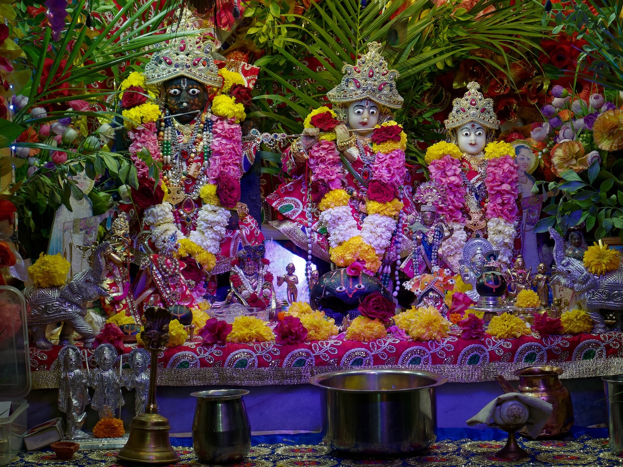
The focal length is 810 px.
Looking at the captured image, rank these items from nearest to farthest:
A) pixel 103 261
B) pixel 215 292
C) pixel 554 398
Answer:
pixel 554 398
pixel 103 261
pixel 215 292

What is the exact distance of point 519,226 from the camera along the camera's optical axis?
568 cm

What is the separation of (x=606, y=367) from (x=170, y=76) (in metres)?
3.20

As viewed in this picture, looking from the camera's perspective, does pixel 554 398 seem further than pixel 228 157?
No

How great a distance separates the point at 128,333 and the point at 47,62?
62.2 inches

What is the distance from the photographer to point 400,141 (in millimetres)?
5486

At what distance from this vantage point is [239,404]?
320 centimetres

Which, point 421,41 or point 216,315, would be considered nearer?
point 216,315

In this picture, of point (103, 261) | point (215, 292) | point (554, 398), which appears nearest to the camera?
point (554, 398)

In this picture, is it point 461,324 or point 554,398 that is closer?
point 554,398

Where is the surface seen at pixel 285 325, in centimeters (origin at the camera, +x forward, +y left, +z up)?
(431, 14, -49)

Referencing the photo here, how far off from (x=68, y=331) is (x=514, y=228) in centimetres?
307

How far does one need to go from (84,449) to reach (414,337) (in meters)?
1.82

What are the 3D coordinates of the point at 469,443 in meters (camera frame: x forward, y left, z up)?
(3.58, -0.70, -0.93)

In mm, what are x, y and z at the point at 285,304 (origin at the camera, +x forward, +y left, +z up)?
(5186, 167, -459)

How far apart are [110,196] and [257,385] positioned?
48.7 inches

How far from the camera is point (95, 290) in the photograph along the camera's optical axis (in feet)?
13.8

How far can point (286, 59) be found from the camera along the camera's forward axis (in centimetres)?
612

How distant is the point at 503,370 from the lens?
4332mm

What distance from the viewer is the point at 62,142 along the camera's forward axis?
4.14 metres

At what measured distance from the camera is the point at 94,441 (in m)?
3.63

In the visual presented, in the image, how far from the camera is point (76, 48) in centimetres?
265

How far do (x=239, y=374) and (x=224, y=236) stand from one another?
136 centimetres
